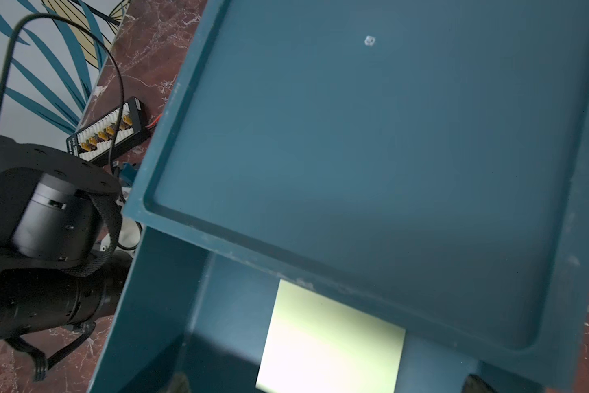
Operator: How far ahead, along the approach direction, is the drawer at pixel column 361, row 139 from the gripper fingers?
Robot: Looks like 2.2 in.
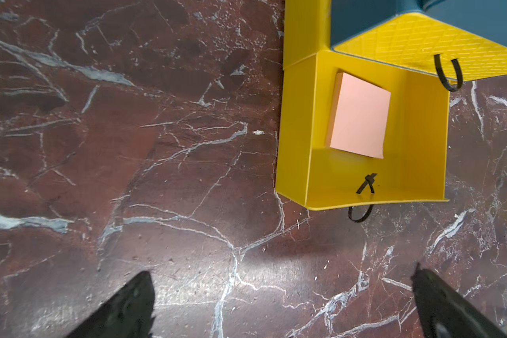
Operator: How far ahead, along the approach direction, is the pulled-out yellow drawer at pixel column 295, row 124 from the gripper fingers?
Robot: Looks like 5.9 in.
